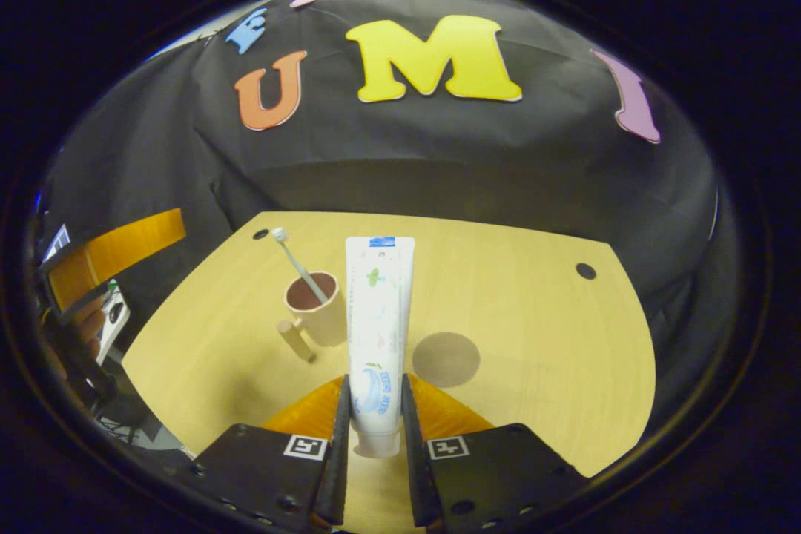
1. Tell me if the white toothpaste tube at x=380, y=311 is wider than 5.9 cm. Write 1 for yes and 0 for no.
0
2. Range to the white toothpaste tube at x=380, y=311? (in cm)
Seen from the camera, the white toothpaste tube at x=380, y=311 lies at a depth of 11.3 cm.
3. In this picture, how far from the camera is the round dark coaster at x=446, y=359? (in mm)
The range from the camera to the round dark coaster at x=446, y=359 is 323 mm.
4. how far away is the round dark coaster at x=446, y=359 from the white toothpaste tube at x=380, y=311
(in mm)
In the real scene, the white toothpaste tube at x=380, y=311 and the round dark coaster at x=446, y=359 are separated by 252 mm, point to point.
